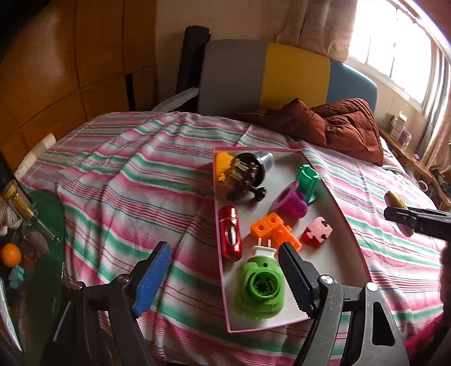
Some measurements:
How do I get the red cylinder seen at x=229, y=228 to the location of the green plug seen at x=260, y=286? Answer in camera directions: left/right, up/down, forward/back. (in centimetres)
Right 3 cm, down 5 cm, back 5 cm.
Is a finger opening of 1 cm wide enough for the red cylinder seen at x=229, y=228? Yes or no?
No.
